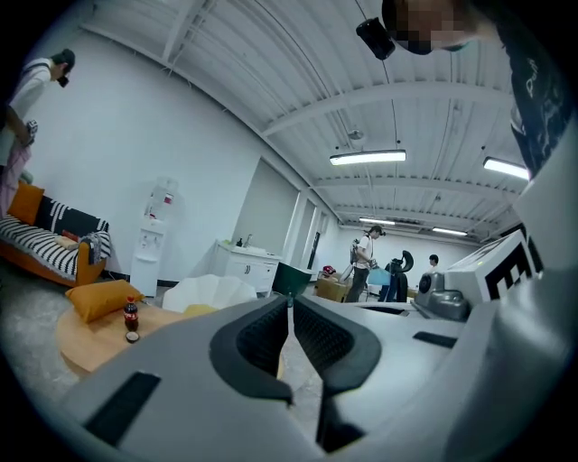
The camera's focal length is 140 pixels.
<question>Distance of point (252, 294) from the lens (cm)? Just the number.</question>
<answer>126.1</answer>
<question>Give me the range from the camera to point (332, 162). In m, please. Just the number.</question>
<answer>2.073</answer>
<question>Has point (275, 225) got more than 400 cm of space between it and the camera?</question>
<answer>no</answer>
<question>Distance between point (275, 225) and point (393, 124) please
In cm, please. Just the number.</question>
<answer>270.2</answer>
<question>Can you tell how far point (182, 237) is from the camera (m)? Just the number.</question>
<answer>1.510</answer>
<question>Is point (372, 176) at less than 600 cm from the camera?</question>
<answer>yes</answer>
